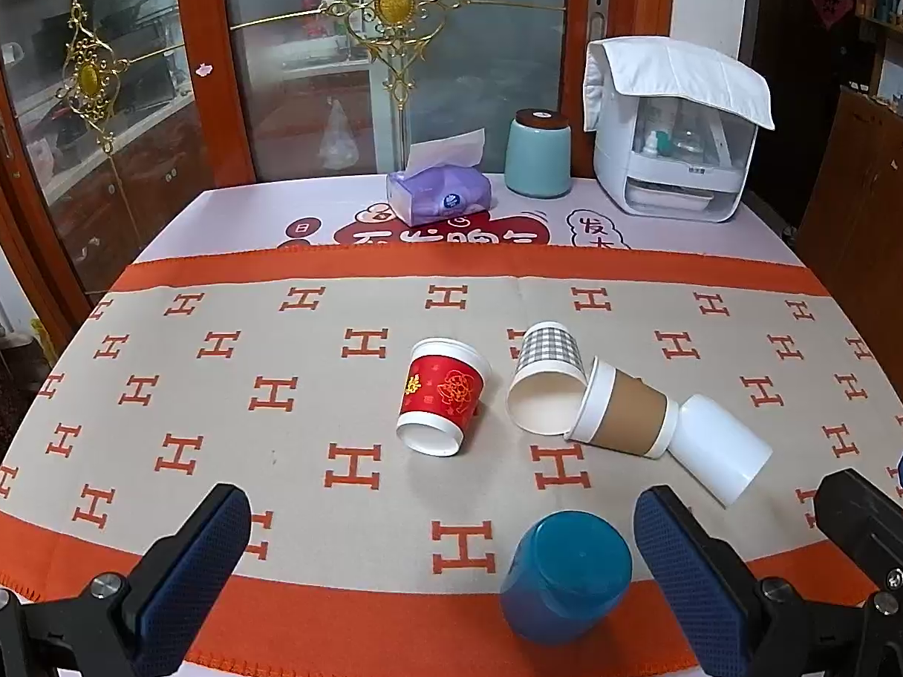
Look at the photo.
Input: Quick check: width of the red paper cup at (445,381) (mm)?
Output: Roughly 56 mm.
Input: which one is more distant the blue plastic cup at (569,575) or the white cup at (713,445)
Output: It's the white cup.
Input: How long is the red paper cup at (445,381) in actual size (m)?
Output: I'd put the red paper cup at (445,381) at 0.095 m.
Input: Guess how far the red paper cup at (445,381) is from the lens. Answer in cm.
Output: 34.8 cm, roughly.
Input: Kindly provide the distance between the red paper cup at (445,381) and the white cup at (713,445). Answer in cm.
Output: 22.1 cm
